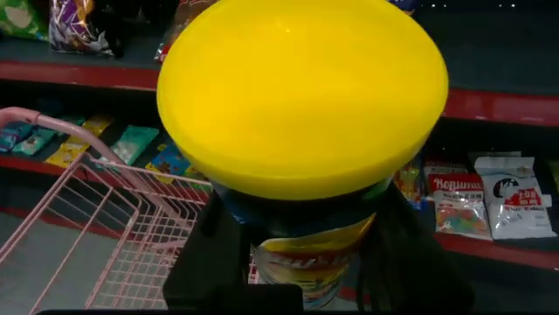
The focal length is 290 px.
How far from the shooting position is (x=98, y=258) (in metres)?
1.219

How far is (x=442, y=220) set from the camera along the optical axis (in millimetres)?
709

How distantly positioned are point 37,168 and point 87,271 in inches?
19.27

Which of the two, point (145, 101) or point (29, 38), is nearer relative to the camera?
point (29, 38)

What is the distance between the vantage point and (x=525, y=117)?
39.8cm

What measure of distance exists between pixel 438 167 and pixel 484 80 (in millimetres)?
417

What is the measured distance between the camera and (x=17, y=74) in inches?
25.31

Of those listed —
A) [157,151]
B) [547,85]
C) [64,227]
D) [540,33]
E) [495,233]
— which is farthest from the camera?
[64,227]

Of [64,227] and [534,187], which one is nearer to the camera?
[534,187]

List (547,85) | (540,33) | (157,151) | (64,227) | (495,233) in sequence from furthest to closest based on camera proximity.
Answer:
(64,227)
(157,151)
(495,233)
(540,33)
(547,85)

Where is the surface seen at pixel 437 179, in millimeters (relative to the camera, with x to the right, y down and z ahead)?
(422, 45, 752)

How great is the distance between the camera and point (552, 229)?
67.2 cm

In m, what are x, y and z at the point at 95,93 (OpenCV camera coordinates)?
(-0.702, -0.267, 1.077)

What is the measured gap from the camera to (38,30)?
67.9 centimetres

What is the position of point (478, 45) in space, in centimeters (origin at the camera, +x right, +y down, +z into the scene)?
(34.6, -20.3, 48.7)

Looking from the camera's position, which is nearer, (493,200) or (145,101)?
(493,200)

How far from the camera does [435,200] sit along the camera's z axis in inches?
28.83

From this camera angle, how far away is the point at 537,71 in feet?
1.383

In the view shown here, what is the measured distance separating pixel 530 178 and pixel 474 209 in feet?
0.565

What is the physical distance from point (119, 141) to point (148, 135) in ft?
0.315

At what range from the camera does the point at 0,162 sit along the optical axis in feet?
3.306

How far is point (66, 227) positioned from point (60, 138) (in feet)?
1.737

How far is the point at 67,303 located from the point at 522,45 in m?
1.598
